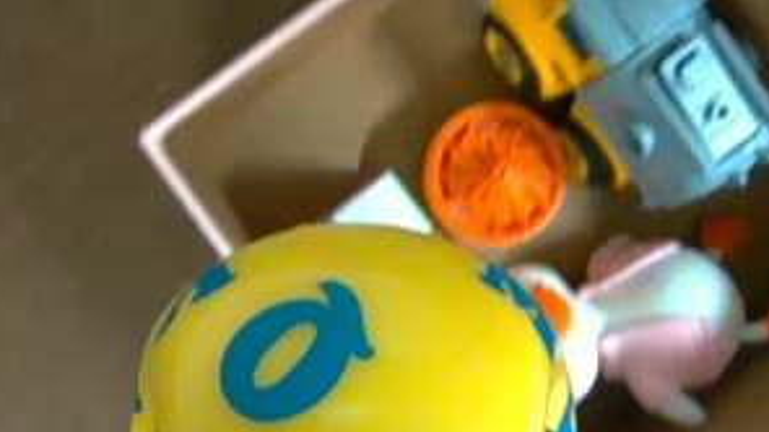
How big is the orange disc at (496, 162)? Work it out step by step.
Actual size ≈ 5.2 cm
Edge pixels: (496, 102), (496, 245)
Size in the image = 245 − 102 = 143 px
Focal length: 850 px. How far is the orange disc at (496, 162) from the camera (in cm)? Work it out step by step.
Depth = focal length × actual size ÷ size in the image = 850 × 5.2 ÷ 143 = 30.9 cm
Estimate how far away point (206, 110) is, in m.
0.247
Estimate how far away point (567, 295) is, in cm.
29.3
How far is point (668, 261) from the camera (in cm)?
29.6
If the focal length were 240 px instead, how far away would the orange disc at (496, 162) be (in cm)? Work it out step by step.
Depth = focal length × actual size ÷ size in the image = 240 × 5.2 ÷ 143 = 8.7 cm
